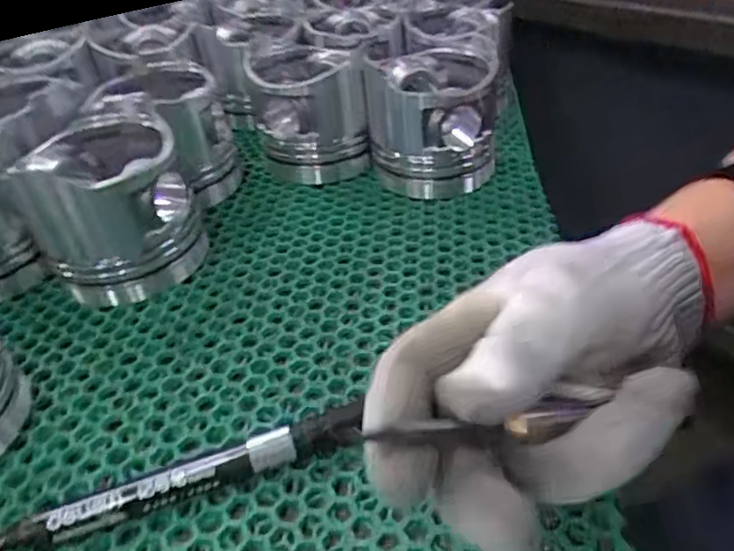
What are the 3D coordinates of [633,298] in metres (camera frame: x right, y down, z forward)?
(0.092, 0.008, 0.201)

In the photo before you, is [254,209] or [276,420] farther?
[254,209]

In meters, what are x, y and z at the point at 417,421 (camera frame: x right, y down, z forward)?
(0.015, 0.042, 0.174)

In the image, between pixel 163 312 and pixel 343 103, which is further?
pixel 343 103

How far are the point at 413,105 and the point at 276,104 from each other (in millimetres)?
106

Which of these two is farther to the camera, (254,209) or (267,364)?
(254,209)

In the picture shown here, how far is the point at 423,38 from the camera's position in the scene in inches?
18.17

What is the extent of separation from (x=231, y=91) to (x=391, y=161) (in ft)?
0.607

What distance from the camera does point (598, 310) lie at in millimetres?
189

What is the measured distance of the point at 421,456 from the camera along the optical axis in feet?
0.545

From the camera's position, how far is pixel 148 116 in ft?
1.199

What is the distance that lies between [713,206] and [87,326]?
331 mm

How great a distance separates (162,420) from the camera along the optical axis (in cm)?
29.0

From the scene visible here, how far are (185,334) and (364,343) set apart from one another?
0.099m

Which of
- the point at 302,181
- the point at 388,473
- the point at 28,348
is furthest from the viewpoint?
the point at 302,181

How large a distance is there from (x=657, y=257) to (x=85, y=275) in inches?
11.81

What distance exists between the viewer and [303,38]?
488 millimetres

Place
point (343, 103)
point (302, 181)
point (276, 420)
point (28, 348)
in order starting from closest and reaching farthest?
point (276, 420)
point (28, 348)
point (343, 103)
point (302, 181)

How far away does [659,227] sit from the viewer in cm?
23.7

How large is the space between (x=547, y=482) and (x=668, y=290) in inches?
3.43

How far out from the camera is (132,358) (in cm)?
32.3

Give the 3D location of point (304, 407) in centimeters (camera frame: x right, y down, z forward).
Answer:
(-2.9, 6.2, 28.7)

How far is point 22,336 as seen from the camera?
13.63 inches
